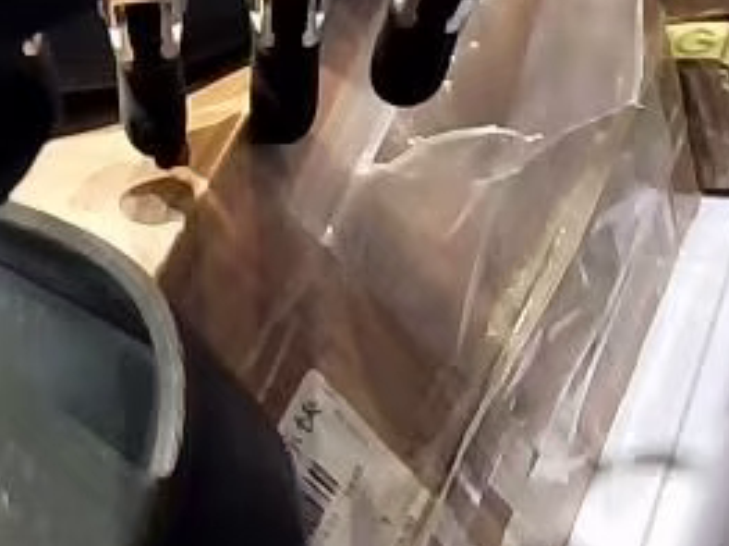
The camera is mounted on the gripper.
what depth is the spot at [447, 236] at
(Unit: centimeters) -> 25.1
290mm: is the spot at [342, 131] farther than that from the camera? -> no
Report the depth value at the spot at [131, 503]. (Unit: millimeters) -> 137
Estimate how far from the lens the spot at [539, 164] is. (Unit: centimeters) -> 29.0
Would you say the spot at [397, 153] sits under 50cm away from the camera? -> yes
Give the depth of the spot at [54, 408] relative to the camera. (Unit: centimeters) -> 16.0
